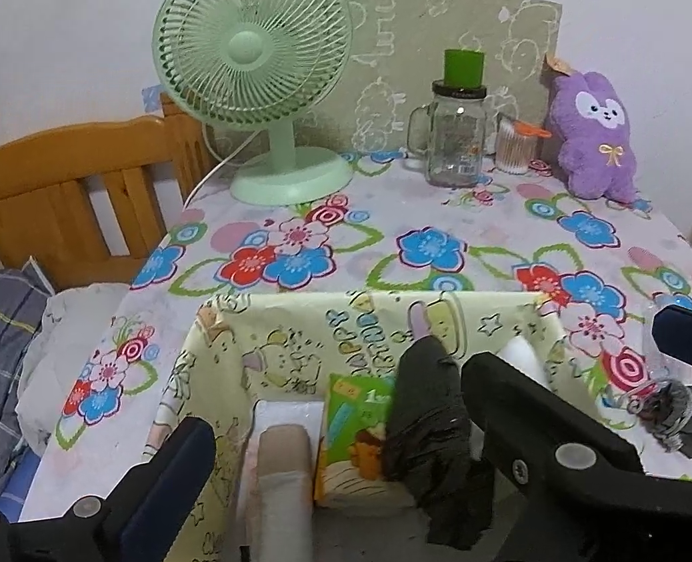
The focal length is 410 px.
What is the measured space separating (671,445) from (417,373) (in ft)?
0.706

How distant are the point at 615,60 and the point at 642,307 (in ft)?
1.545

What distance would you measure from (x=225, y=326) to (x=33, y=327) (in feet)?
2.290

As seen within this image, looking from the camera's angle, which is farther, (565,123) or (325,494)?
(565,123)

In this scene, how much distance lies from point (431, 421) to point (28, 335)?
80.7cm

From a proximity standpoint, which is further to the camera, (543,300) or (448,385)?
(543,300)

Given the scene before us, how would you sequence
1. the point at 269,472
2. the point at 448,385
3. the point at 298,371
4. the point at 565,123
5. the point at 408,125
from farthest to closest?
1. the point at 408,125
2. the point at 565,123
3. the point at 298,371
4. the point at 269,472
5. the point at 448,385

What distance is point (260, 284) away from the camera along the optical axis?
39.6cm

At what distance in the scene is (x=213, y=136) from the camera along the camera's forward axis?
25.74 inches

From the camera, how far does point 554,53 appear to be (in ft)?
1.739

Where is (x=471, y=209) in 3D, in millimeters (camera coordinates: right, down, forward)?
(156, -92, 493)

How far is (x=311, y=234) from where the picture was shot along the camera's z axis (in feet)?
1.520

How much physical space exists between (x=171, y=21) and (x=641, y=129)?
0.765m

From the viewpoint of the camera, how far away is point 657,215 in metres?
0.493

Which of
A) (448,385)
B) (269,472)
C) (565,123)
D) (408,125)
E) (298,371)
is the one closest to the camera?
(448,385)

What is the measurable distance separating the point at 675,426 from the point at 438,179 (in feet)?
1.395

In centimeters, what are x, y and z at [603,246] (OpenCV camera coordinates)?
(30.6, -4.6, 42.2)

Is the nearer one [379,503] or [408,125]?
[379,503]

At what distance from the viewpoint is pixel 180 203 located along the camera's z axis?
716mm

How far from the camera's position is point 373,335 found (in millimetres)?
229

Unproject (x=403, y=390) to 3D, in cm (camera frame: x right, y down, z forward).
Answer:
(2.7, 5.3, 19.1)

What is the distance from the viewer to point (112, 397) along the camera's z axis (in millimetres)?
290

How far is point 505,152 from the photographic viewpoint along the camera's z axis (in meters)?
0.576
